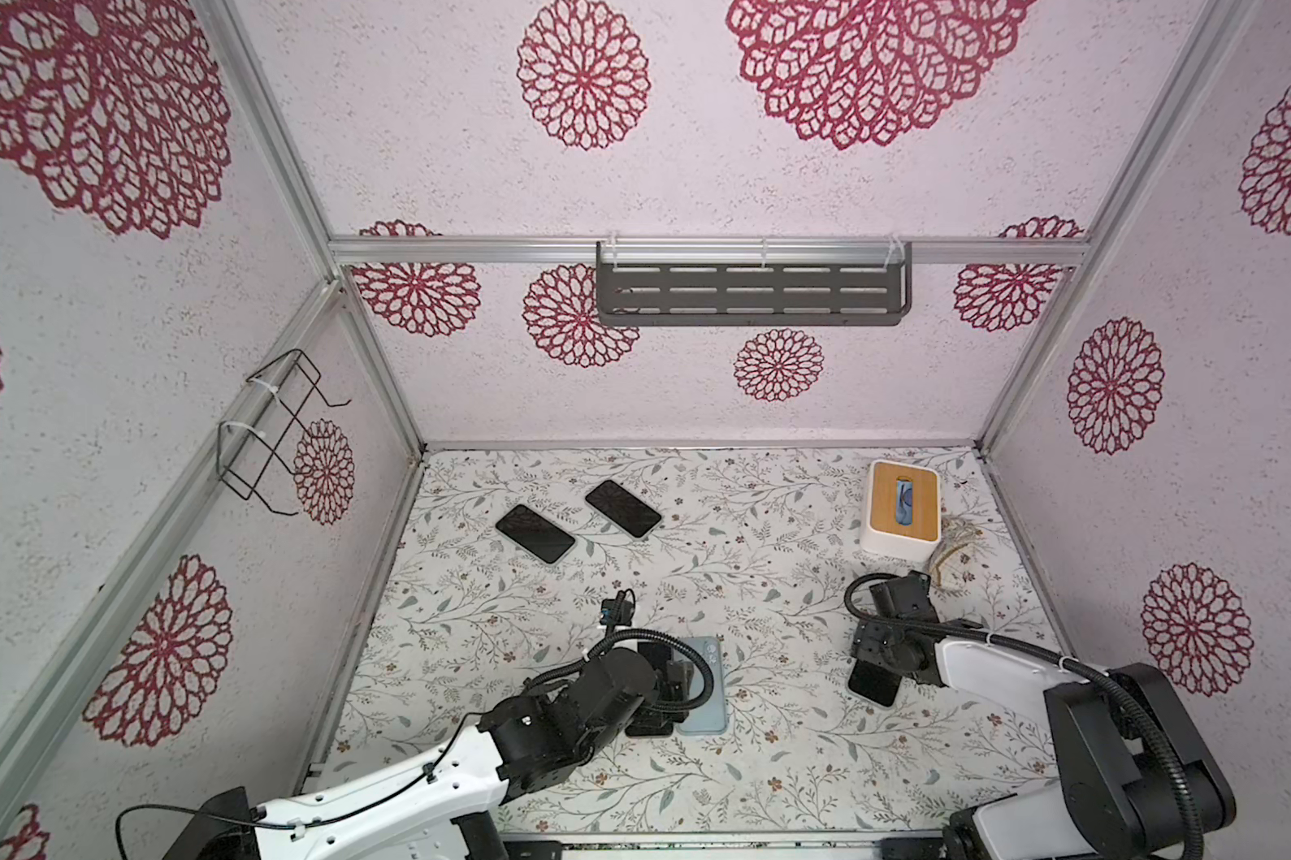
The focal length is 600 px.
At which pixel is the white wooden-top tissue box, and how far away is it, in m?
(904, 500), 1.109 m
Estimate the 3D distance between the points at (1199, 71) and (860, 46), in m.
0.423
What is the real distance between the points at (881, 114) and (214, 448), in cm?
94.5
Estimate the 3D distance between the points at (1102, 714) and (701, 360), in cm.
84.1
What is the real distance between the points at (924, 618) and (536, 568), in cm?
62.8
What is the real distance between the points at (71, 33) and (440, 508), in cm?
73.8
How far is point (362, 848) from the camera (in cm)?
47.4
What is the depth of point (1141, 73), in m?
0.782
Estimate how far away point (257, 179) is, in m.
0.826
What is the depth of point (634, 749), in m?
0.860
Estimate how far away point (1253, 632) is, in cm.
71.9
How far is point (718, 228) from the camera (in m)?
0.939
